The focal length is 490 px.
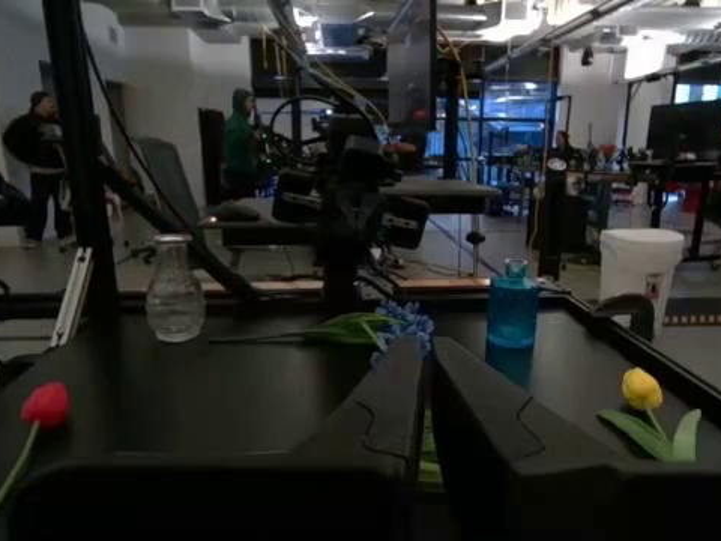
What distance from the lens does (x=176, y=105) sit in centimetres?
559.3

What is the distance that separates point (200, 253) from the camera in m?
0.73

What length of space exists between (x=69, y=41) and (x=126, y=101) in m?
5.58

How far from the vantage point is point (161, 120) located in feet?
18.37

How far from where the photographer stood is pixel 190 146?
568.4 centimetres

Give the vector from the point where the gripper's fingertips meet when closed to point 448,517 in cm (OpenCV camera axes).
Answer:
(4.5, 15.1, 22.2)

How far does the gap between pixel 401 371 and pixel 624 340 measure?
0.63 m

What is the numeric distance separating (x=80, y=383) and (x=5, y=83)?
18.711ft

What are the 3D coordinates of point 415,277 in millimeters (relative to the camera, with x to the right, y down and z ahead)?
(102, 13, 901)

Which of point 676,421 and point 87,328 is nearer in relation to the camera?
point 676,421

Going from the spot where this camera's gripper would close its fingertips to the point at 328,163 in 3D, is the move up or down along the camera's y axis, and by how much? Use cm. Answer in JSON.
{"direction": "up", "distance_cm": 16.2}

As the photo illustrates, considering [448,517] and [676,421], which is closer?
[448,517]

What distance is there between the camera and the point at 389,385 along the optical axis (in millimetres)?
79

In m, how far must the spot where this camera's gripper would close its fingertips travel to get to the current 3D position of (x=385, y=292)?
0.67

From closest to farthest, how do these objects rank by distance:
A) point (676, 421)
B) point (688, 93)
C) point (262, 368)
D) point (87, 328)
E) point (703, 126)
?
1. point (676, 421)
2. point (262, 368)
3. point (87, 328)
4. point (703, 126)
5. point (688, 93)

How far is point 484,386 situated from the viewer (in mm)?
79

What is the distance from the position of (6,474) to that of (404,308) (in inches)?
18.94

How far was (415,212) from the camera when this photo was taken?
0.61 m

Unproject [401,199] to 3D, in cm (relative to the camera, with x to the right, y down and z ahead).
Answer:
(5.2, -9.0, 61.2)

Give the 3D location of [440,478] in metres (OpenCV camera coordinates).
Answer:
(0.061, 0.158, 0.366)

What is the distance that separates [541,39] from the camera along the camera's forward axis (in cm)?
528.8

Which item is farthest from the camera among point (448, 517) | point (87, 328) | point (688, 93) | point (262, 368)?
point (688, 93)

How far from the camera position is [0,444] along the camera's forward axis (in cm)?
42.4

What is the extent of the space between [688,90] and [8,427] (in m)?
6.61

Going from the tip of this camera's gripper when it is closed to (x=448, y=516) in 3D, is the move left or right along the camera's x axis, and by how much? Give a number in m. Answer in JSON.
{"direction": "right", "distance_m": 0.046}

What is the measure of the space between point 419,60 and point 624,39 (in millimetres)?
5261

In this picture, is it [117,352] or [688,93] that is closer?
[117,352]
